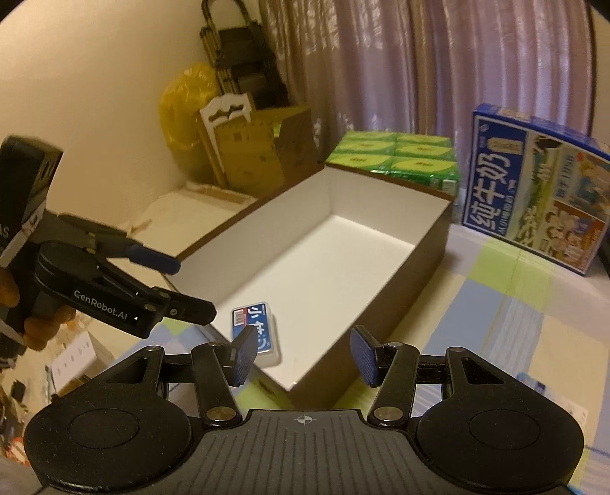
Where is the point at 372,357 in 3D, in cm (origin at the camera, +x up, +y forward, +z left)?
(-3.4, 9.7, -2.4)

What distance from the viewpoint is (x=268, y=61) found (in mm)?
1562

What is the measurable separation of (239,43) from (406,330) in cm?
188.1

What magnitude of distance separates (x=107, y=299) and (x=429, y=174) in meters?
0.50

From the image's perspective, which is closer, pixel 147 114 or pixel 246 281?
pixel 246 281

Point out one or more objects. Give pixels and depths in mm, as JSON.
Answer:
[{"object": "plain cream wall", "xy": [95, 76], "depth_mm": 905}, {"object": "yellow bag", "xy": [183, 103], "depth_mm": 1181}]

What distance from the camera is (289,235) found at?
505mm

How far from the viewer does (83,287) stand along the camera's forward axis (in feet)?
0.38

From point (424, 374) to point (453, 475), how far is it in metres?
0.05

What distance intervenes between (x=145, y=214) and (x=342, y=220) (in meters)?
1.30

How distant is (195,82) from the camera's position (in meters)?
1.19

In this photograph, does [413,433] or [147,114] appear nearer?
[413,433]

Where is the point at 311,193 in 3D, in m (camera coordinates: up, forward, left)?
(0.126, 0.504, -0.011)

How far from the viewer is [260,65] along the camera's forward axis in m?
1.55

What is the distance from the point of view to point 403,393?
0.212ft

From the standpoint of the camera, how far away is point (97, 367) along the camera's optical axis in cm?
56.1

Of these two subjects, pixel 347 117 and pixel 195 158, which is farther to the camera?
pixel 347 117

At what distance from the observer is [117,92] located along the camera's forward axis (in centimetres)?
103.6
